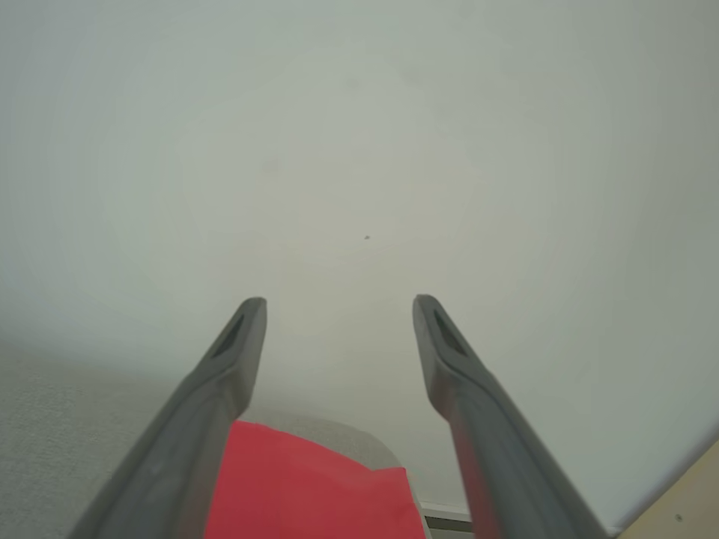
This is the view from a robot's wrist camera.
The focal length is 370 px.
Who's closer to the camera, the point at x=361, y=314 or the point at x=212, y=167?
The point at x=212, y=167 is closer.

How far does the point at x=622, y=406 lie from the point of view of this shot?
The depth is 63.2 cm.

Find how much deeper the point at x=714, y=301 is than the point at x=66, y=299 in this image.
I'd say 9.5 cm.

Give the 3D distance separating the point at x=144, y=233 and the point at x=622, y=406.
roughly 81.1 cm

